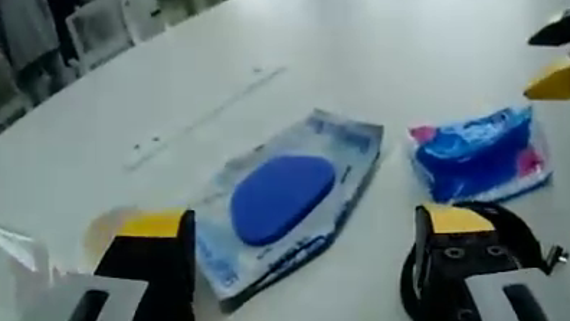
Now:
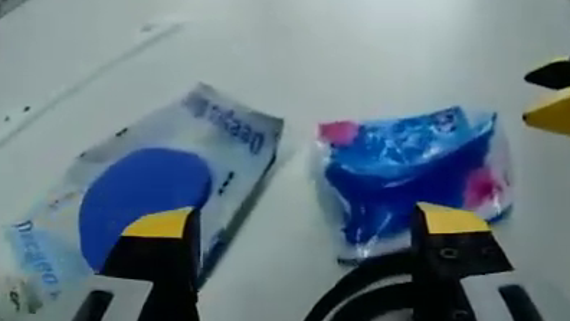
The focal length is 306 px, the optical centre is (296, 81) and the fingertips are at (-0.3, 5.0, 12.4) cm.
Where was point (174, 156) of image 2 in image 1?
[305, 160]
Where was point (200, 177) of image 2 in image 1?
[327, 172]
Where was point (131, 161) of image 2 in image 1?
[270, 167]
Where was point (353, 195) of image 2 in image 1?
[436, 170]
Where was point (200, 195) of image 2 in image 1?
[327, 184]
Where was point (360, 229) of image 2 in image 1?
[442, 193]
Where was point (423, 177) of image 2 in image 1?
[484, 155]
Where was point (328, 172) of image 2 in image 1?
[418, 155]
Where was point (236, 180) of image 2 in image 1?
[353, 171]
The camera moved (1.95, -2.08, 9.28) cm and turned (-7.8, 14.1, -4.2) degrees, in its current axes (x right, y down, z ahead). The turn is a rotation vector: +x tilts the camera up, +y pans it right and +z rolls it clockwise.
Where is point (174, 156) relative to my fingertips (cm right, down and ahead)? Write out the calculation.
In image 1: (305, 160)
Lens distortion: too large to triangulate
Depth by eye ≈ 20.3 cm
Right of the camera ≈ -8.8 cm
Down from the camera ≈ 5.4 cm
Offset = (right, down, depth) - fingertips = (-8.8, 5.4, 20.3) - (-0.3, 5.0, 12.4) = (-8.5, 0.4, 7.9) cm
Would the fingertips close on that exact spot? no
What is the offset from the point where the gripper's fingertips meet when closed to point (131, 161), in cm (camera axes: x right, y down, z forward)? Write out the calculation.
In image 1: (270, 167)
Lens distortion: too large to triangulate
Depth by eye ≈ 19.5 cm
Right of the camera ≈ -12.1 cm
Down from the camera ≈ 5.9 cm
Offset = (right, down, depth) - fingertips = (-12.1, 5.9, 19.5) - (-0.3, 5.0, 12.4) = (-11.8, 0.9, 7.1) cm
Would the fingertips close on that exact spot? no
